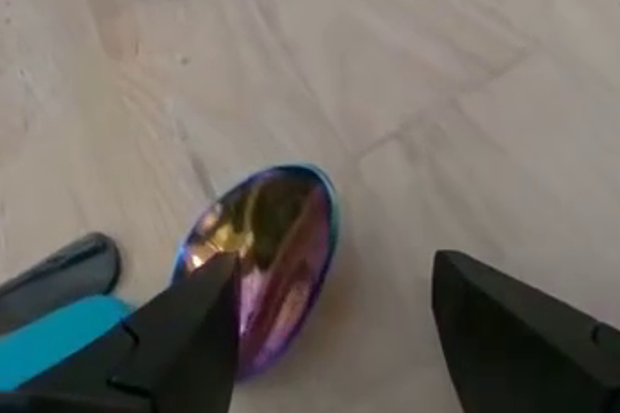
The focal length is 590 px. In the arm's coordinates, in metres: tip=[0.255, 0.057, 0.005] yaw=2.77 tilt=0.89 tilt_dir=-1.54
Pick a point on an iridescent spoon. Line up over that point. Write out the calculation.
Iridescent spoon: pixel (270, 223)
Going straight down, the gripper lands at: (336, 274)
Error right in the picture ~ -0.010 m
Error up in the picture ~ 0.009 m
Picture right, in the arm's axes = (cos(yaw), sin(yaw)) = (cos(2.77), sin(2.77)) = (-0.932, 0.363)
Picture up, in the arm's axes = (-sin(yaw), cos(yaw)) = (-0.363, -0.932)
Move = error right * picture right + error up * picture up = -0.010 * (-0.932, 0.363) + 0.009 * (-0.363, -0.932) = (0.006, -0.012) m
Target = tip + move = (0.255, 0.057) + (0.006, -0.012) = (0.261, 0.045) m
Distance to move = sqrt(0.006**2 + (-0.012)**2) = 0.013 m
Lined up before the move (within 0.02 m)? 0.013 < 0.02, so yes
